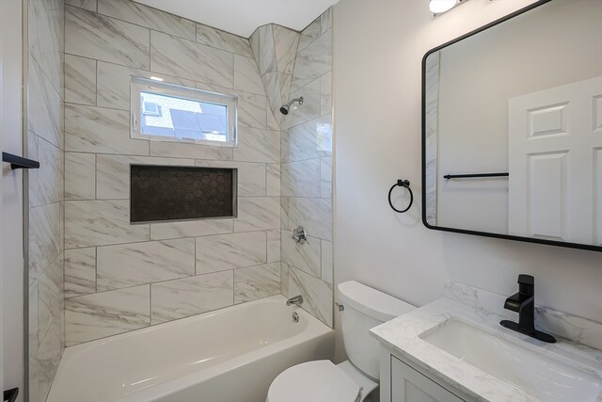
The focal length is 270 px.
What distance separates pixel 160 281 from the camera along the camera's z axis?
2023 mm

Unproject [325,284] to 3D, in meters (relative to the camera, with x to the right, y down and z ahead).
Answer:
(0.18, 0.62, 1.99)

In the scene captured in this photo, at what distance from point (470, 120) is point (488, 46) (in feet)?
0.95

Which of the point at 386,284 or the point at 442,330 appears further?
the point at 386,284

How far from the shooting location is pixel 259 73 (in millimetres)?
2408

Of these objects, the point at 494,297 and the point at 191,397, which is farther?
the point at 191,397

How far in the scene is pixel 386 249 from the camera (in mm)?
1556

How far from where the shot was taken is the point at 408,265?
144cm

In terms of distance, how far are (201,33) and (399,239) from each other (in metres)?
2.15

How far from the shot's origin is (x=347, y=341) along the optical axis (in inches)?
60.0

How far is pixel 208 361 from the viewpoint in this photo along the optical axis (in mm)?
2080

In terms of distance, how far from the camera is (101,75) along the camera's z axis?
1.80 m

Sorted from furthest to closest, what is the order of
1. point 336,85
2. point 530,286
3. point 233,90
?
1. point 233,90
2. point 336,85
3. point 530,286

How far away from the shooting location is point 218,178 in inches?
91.2

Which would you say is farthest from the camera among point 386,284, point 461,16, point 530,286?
point 386,284

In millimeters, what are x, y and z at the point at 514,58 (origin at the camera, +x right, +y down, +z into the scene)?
(807, -538, 1017)

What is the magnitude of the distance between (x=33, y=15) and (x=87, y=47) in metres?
0.75

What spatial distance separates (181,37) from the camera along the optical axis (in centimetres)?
206

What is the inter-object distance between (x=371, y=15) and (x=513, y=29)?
849 mm

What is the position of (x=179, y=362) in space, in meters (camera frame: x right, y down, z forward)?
(-0.91, 1.21, 2.00)

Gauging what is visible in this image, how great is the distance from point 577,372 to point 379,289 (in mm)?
871

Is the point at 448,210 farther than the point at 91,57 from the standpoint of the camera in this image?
No

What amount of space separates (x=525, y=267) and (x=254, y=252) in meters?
1.89
